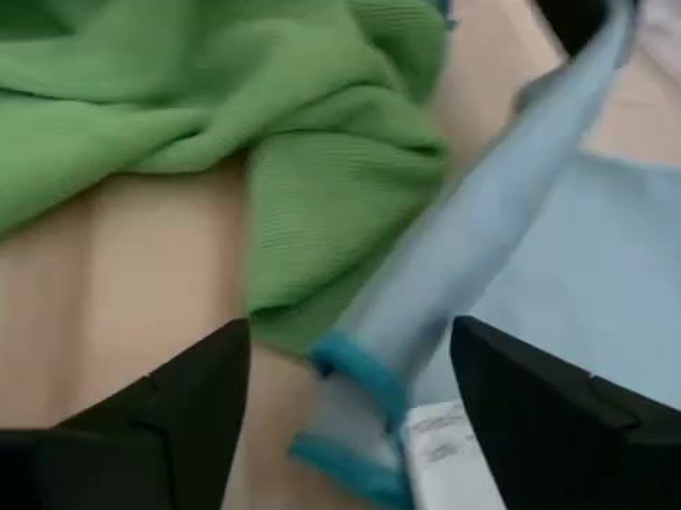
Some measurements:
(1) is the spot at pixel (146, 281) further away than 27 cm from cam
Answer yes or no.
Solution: No.
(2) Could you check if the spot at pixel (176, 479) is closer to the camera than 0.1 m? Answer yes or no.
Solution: Yes.
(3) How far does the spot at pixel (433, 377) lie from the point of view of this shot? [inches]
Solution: That's 5.9 in.
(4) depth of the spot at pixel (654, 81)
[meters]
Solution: Approximately 0.326 m.
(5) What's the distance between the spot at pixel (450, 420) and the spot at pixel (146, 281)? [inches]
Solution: Estimated: 4.0 in.
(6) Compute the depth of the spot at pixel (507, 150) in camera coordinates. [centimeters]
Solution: Somewhere near 13.8 cm.
